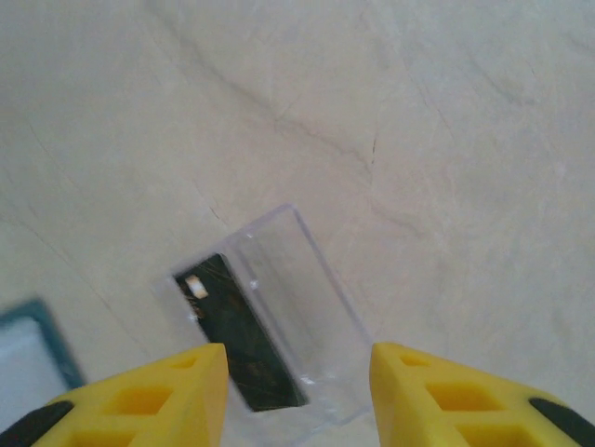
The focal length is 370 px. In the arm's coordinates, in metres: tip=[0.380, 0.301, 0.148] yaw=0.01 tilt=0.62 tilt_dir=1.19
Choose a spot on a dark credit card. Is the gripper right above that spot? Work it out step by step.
Dark credit card: pixel (244, 346)
Going straight down, the gripper lands at: (251, 316)
Error right in the image ≈ -0.004 m
Error up in the image ≈ -0.015 m
Image right, in the arm's axes = (cos(yaw), sin(yaw)) = (cos(0.01), sin(0.01)) = (1.000, 0.010)
Image up, in the arm's axes = (-sin(yaw), cos(yaw)) = (-0.010, 1.000)
Move = error right × image right + error up × image up = -0.004 × (1.000, 0.010) + (-0.015) × (-0.010, 1.000) = (-0.004, -0.015) m
Goal = tip + move = (0.380, 0.301) + (-0.004, -0.015) = (0.376, 0.286) m
Distance to move = √((-0.004)² + (-0.015)²) = 0.016 m
Lined up (within 0.02 m)? 0.016 < 0.02, so yes
